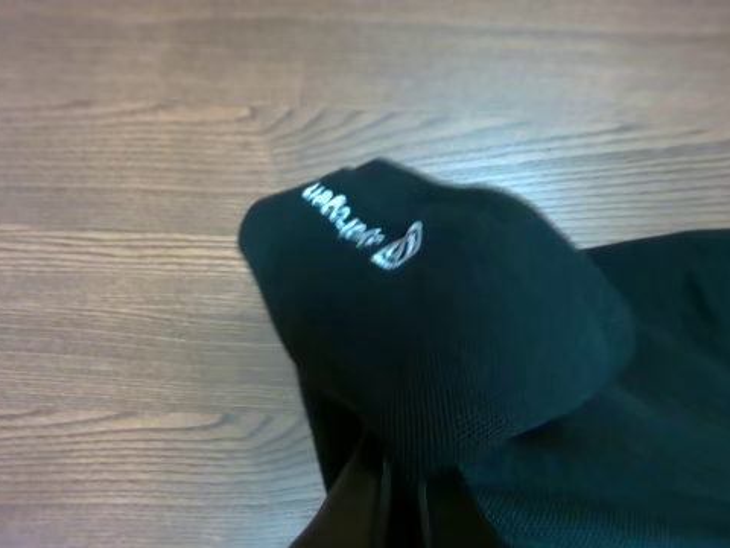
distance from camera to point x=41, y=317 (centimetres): 47
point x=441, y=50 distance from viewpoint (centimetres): 47
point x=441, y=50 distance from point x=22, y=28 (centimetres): 39
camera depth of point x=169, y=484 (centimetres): 45
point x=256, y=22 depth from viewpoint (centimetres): 48
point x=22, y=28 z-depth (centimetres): 49
